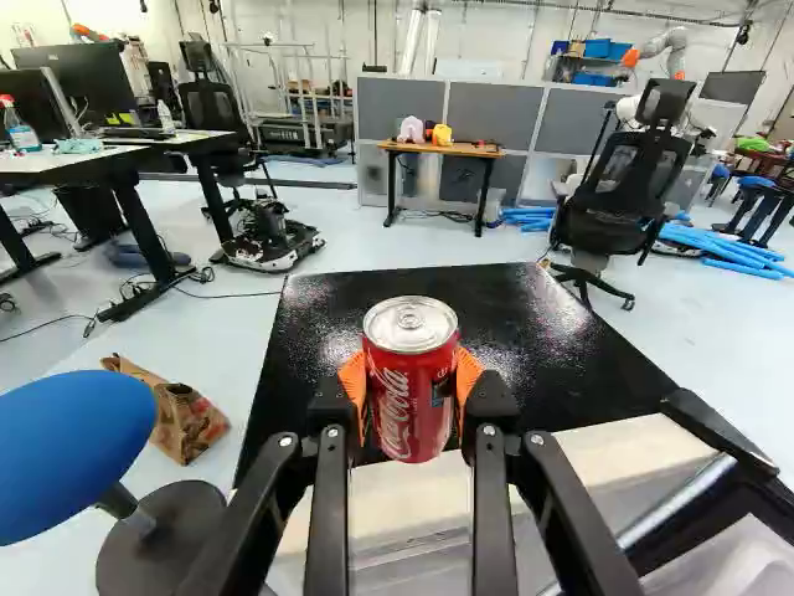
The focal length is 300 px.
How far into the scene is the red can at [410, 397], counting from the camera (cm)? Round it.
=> 17 cm
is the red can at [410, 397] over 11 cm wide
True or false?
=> false
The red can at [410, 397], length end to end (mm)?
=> 110 mm
